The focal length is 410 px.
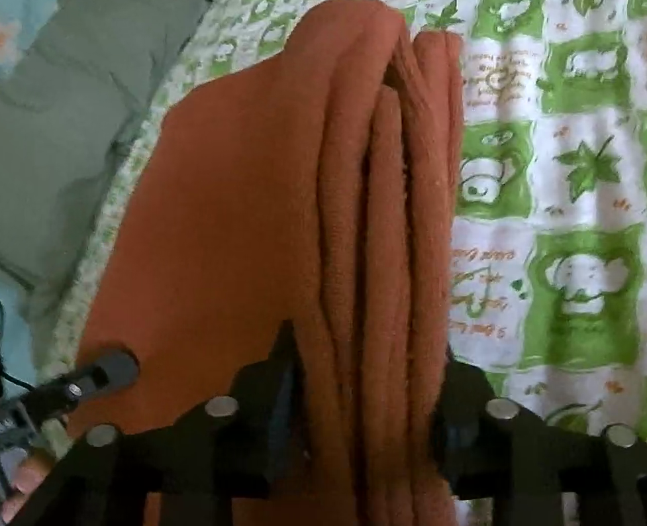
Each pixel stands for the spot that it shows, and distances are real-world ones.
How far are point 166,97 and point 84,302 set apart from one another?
0.27 metres

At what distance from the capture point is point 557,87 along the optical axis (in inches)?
5.34

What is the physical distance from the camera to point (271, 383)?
0.09 metres

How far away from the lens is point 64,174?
1.500 ft

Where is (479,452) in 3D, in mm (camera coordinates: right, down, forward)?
(31, 40, 73)

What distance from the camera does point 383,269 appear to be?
0.316 feet

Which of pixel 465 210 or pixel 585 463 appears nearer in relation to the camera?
pixel 585 463

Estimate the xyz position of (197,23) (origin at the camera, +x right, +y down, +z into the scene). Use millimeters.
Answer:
(-186, -329, 482)

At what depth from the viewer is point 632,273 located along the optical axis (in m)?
0.10

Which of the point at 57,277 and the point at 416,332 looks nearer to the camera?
the point at 416,332

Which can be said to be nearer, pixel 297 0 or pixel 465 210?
pixel 465 210

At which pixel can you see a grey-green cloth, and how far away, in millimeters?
[65, 120], 447 millimeters

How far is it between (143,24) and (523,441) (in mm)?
625

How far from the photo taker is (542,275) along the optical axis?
119 millimetres

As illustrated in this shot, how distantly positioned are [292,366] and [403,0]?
216 millimetres

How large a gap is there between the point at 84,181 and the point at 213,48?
0.26m

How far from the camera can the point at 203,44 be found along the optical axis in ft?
1.37

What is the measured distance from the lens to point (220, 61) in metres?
0.36
